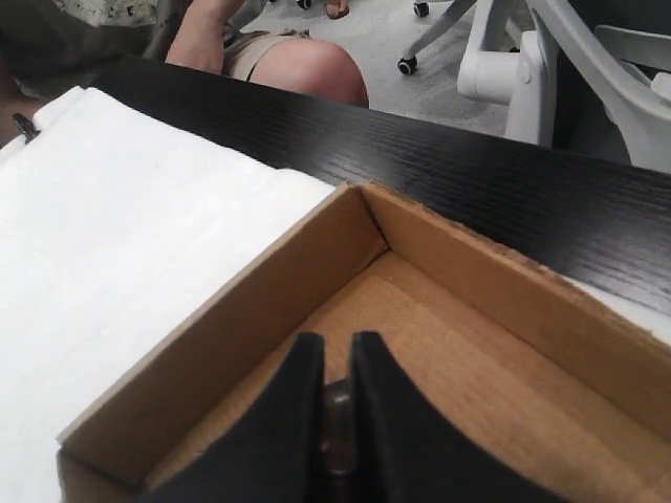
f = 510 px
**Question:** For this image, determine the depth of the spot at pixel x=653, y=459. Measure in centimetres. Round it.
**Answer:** roughly 15 cm

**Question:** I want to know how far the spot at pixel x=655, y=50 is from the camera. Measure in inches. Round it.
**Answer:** roughly 19 in

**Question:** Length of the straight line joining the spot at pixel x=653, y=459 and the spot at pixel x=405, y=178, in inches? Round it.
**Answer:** roughly 7 in

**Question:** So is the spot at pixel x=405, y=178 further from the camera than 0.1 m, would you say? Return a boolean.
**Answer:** true

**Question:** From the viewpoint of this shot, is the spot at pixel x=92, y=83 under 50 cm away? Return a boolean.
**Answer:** false

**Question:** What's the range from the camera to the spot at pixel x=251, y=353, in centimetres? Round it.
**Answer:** roughly 22 cm

